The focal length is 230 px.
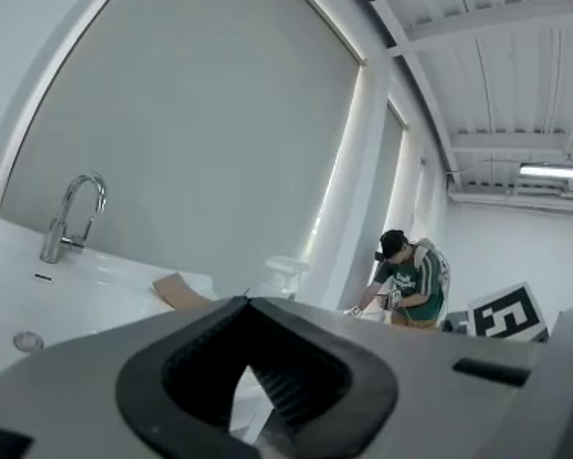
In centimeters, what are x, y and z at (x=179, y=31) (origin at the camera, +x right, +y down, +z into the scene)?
(-42.6, -81.6, 65.9)

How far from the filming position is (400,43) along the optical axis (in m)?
1.424

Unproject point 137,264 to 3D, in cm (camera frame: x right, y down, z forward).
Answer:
(-45.3, 12.5, 62.6)

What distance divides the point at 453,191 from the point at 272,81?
3.730m

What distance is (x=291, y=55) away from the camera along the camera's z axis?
109.8 cm

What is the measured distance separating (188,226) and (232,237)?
239 mm

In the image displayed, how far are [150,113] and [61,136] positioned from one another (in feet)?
1.103

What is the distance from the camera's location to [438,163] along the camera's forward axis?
115.45 inches

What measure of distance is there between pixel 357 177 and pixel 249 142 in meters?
0.786

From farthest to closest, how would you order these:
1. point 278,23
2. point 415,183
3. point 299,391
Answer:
point 415,183
point 278,23
point 299,391

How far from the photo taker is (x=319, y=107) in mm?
1335

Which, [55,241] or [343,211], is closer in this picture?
[55,241]

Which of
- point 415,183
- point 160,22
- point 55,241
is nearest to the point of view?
point 55,241

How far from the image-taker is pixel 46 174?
495mm

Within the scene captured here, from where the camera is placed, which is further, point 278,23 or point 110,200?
point 278,23

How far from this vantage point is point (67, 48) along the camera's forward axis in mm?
400

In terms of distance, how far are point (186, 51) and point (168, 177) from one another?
55.3cm

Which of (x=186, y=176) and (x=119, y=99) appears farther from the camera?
(x=186, y=176)

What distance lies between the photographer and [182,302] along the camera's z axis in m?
0.615

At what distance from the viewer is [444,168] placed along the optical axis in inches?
126.66

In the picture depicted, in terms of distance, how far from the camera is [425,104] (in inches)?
86.53

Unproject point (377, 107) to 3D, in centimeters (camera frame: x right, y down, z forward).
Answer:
(70.9, -88.1, 153.6)

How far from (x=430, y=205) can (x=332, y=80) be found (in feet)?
7.482
